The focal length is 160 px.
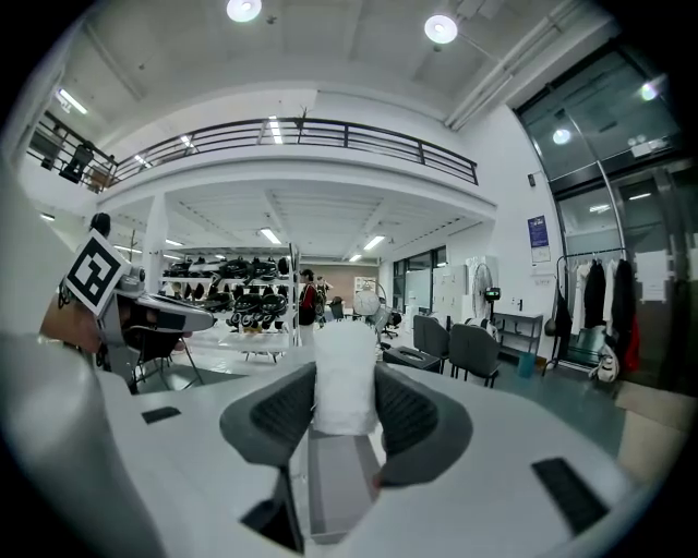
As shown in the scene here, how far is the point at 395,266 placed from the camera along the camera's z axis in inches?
211.08

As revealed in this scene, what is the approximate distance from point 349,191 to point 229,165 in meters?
1.55

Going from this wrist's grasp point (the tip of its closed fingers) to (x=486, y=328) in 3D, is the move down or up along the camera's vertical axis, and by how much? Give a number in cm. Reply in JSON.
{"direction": "down", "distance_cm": 31.1}

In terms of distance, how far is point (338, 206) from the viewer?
2798mm

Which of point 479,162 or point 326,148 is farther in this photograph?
point 479,162

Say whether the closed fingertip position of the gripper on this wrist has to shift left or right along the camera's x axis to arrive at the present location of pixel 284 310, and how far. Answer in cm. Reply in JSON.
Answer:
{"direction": "left", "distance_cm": 75.6}

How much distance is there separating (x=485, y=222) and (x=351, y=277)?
4038 millimetres

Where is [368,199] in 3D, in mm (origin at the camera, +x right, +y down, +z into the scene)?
(324, -1377, 2566)

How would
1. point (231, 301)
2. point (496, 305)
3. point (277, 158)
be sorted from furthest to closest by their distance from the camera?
point (496, 305)
point (231, 301)
point (277, 158)

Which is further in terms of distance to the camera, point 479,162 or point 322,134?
point 479,162

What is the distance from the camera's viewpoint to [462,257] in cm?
299.0

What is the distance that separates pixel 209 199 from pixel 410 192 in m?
3.22

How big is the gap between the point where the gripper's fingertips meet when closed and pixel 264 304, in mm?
1912

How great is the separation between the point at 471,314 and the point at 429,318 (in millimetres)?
1572

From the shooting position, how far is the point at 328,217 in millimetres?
3210

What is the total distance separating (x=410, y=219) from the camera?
10.555 feet

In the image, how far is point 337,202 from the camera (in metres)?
2.64

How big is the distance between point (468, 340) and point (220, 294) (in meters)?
2.69

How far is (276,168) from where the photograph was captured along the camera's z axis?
5.242 ft

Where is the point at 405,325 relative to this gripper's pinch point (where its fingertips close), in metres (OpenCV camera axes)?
(1.684, 1.228, 4.552)

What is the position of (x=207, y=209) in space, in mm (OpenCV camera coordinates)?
(-2716, -1402, 2443)

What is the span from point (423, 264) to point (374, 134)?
11.466 feet

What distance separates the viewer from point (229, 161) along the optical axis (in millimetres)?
1464

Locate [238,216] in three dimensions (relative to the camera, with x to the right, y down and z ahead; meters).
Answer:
(-2.261, -1.355, 2.870)

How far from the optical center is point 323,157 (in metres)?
1.62

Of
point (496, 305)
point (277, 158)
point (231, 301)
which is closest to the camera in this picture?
point (277, 158)

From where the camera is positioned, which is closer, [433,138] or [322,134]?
[322,134]
